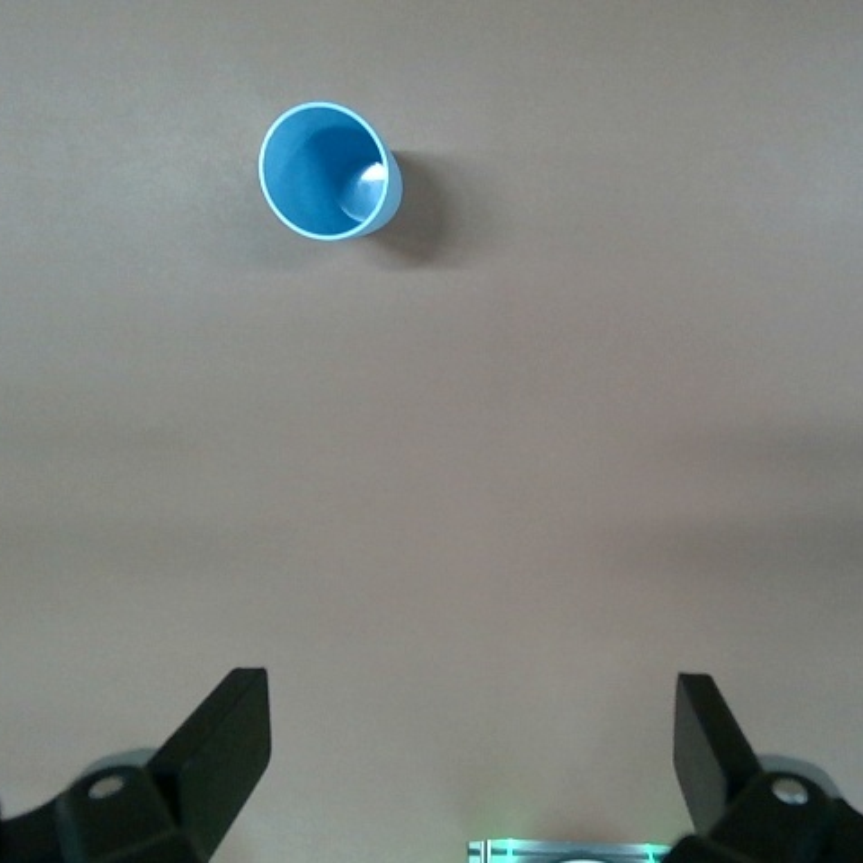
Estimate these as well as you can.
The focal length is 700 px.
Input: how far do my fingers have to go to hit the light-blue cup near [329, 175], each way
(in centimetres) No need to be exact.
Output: 13 to the left; 21 up; 37 forward
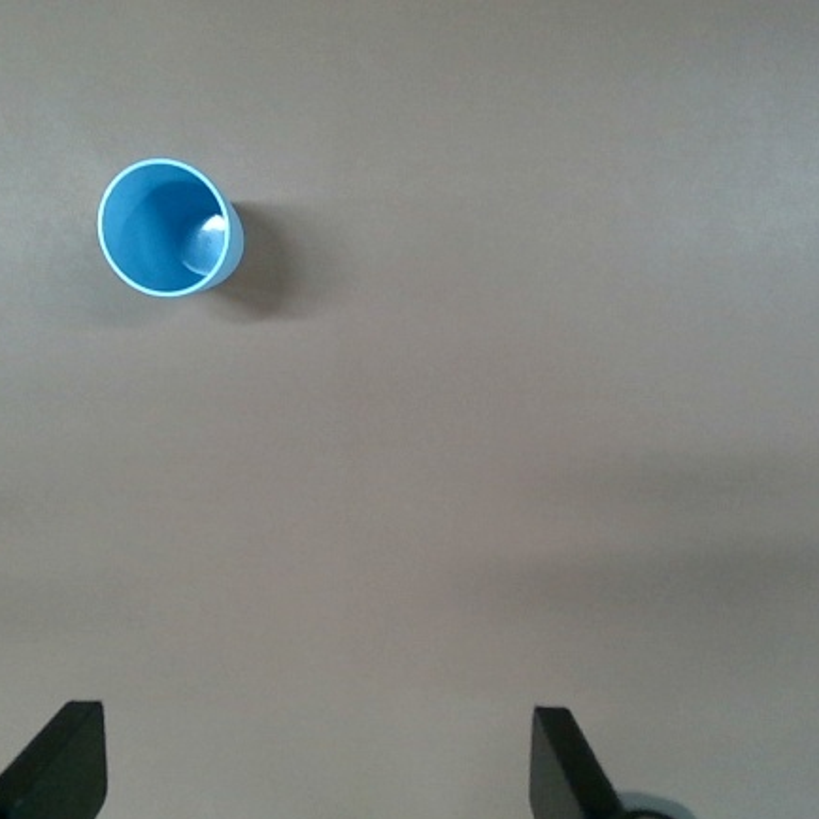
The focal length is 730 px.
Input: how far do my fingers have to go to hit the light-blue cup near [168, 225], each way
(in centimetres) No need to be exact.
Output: 13 to the left; 18 up; 38 forward
